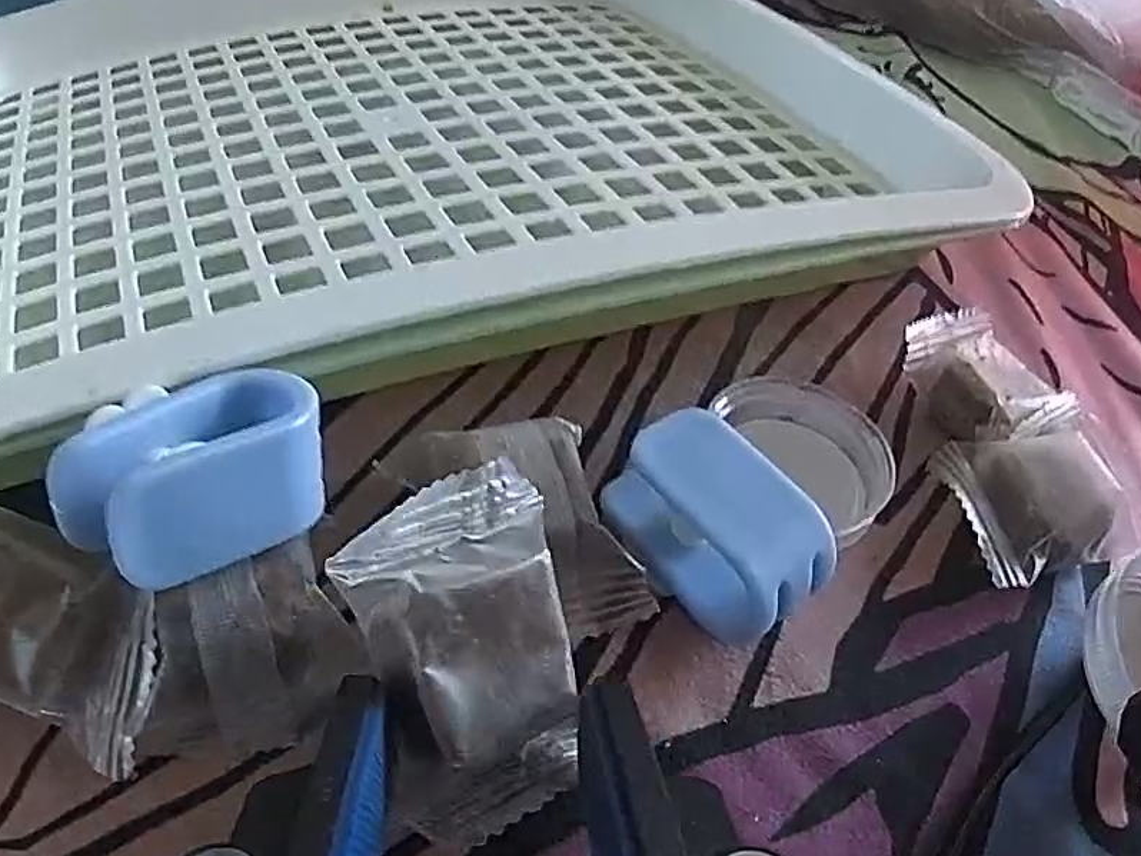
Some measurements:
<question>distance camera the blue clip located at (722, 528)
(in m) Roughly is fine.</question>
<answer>0.14 metres</answer>
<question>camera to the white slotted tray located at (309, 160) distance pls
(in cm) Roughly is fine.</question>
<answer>24 centimetres</answer>
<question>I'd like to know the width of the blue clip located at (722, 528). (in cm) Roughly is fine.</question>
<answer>4 centimetres</answer>
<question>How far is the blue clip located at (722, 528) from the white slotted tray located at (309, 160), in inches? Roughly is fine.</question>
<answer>7 inches</answer>
